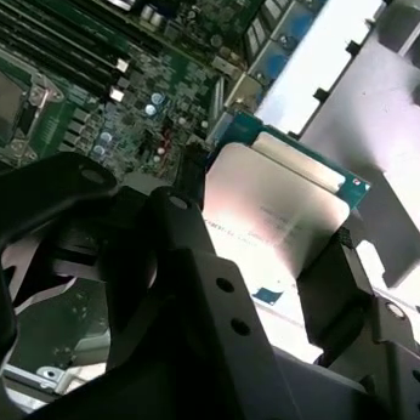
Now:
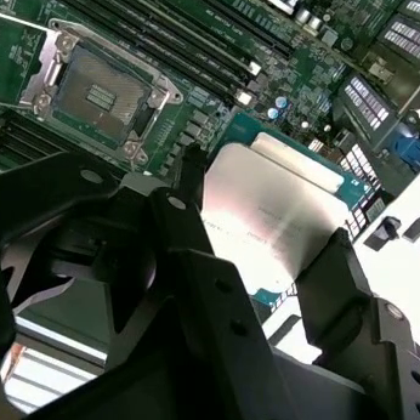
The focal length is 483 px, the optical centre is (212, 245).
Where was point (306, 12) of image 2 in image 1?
[150, 9]
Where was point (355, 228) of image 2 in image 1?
hidden
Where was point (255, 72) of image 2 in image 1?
[123, 69]
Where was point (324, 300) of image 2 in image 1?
on the gripper
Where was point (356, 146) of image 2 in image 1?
hidden
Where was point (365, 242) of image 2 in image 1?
hidden
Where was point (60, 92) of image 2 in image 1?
out of view
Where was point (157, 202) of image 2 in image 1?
on the gripper
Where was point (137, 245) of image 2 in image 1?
on the gripper
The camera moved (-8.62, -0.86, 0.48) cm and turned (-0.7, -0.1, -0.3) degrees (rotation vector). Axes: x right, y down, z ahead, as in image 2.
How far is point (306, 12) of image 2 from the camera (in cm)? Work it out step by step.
In image 1: (150, 9)
Lens distortion: small
Without the rotation = (150, 9) rotated by (0.7, 0.1, 0.3) degrees = (152, 1)
Shift in x = 152 - 306 = -154 px
Pixels from centre = 152 - 212 = -60 px
Depth = (focal length * move right - pixels from centre * move ahead) / shift = (483 * (-8.62) - (-60) * 0.48) / (-154) = (-4163.46 - (-28.8)) / (-154) = -4134.66 / (-154) = 26.8 cm
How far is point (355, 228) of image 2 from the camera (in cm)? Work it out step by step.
In image 1: hidden, so can't triangulate
Depth by eye ~ 24.5 cm
